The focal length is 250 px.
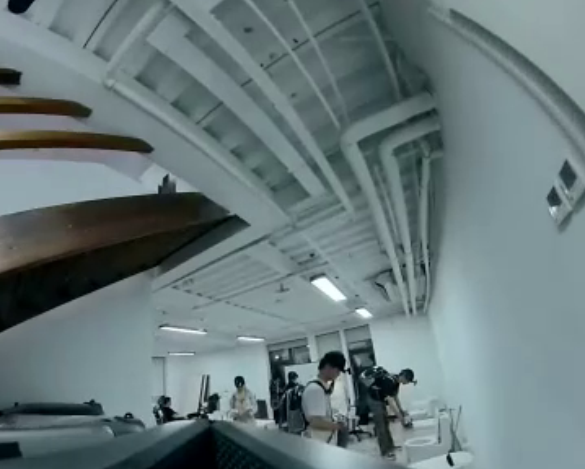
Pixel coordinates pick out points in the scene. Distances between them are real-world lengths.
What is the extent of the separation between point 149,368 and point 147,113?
6.348ft

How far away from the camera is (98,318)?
1.431 metres

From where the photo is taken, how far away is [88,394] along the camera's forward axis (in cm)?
106.9

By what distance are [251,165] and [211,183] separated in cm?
36.8

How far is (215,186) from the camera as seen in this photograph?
141.6 centimetres

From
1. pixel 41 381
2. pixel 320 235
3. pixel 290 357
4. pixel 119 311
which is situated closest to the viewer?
pixel 41 381

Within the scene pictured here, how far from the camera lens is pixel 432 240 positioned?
242.9 centimetres

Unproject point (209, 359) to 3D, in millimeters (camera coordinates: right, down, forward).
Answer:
(-1350, 2108, 3651)

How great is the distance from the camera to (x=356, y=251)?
9.514ft

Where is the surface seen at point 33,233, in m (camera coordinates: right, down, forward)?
(-0.750, -0.058, 0.488)

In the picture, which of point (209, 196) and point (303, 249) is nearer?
point (209, 196)

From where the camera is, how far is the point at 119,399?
1.262m

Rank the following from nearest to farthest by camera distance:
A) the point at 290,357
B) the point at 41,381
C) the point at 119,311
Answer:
the point at 41,381
the point at 119,311
the point at 290,357

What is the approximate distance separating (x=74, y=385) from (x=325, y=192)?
216.9 cm

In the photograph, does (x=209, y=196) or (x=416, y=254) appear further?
(x=416, y=254)

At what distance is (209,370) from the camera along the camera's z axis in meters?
3.537

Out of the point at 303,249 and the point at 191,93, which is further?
the point at 303,249

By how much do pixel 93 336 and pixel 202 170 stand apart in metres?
1.470

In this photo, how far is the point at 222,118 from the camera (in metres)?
1.324

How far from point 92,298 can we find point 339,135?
200.0 centimetres

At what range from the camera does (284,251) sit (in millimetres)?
2708

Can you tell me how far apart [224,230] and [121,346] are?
129.3 centimetres

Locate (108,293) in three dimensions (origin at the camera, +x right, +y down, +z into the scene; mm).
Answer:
(-1501, 430, 1610)
